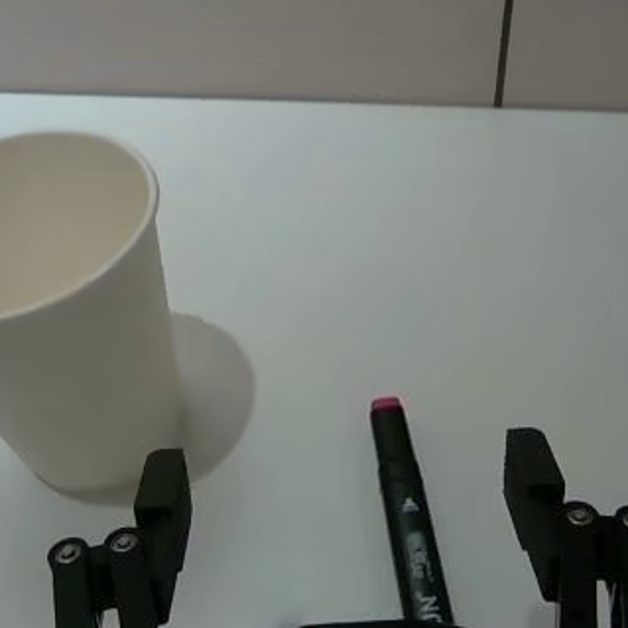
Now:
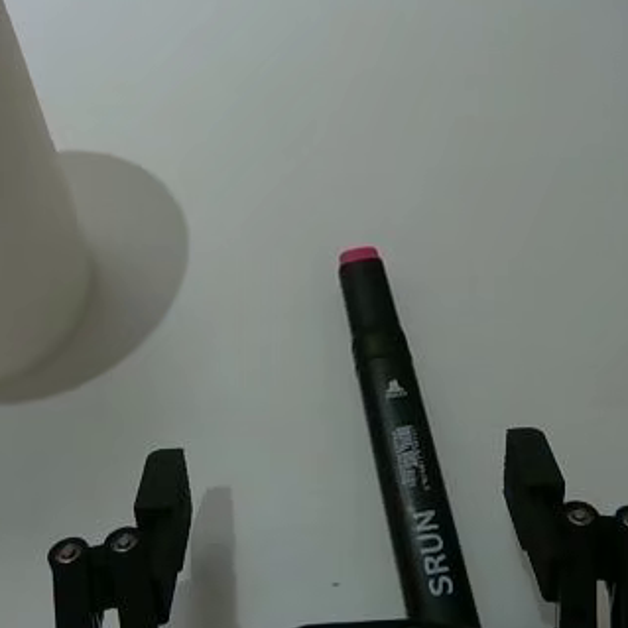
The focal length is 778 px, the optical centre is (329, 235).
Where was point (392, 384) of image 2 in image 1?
[408, 501]
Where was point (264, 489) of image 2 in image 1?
[306, 589]
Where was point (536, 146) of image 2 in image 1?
[532, 326]
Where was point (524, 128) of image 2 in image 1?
[524, 312]
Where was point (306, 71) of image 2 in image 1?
[352, 260]
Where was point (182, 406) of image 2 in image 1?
[244, 519]
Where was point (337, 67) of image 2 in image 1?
[377, 258]
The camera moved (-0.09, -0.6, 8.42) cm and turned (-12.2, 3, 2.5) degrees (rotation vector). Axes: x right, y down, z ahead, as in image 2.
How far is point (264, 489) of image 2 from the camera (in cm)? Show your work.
Match in image 1: (306, 589)
Lens distortion: small
Without the rotation = (306, 589) rotated by (12.2, -3, -2.5) degrees = (279, 406)
Shift in y = 406 - 489 = -83 px
Pixels from centre = 406 - 235 = 171 px
Depth = (focal length × move down - pixels from centre × move ahead) / shift = (778 × (-0.6) - 171 × 8.42) / (-83) = (-466.8 - 1439.82) / (-83) = -1906.62 / (-83) = 23.0 cm
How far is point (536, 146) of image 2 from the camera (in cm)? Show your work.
Match in image 1: (532, 326)
Lens distortion: small
Without the rotation = (532, 326) rotated by (12.2, -3, -2.5) degrees = (489, 152)
Shift in x = 489 - 536 = -47 px
Pixels from centre = 489 - 329 = 160 px
Depth = (focal length × move right - pixels from centre × move ahead) / shift = (778 × (-0.09) - 160 × 8.42) / (-47) = (-70.02 - 1347.2) / (-47) = -1417.22 / (-47) = 30.2 cm
